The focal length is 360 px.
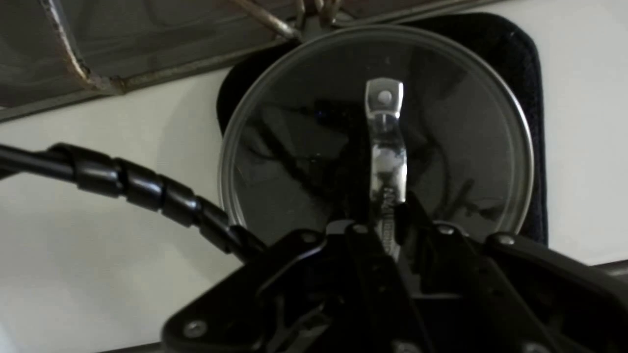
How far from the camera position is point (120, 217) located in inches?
9.27

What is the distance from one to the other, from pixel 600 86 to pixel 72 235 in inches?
13.19

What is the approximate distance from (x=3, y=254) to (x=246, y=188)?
184mm

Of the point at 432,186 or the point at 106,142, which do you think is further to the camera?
the point at 106,142

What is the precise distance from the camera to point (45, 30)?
0.670 feet

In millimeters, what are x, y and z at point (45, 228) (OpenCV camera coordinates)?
(-180, 34, 239)

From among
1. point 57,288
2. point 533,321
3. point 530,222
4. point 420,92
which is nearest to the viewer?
point 533,321

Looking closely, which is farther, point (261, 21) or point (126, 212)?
point (126, 212)

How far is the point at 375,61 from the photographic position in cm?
17.7

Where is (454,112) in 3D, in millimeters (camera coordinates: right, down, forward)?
(69, -33, 182)

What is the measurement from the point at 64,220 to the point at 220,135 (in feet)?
0.403

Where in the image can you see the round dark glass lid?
(303,147)

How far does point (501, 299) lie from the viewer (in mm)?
84

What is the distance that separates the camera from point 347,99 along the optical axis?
0.184 m

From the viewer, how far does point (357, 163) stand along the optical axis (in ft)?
0.636

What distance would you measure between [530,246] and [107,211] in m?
0.237

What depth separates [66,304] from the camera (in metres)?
0.255

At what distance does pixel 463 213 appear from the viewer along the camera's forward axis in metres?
0.197
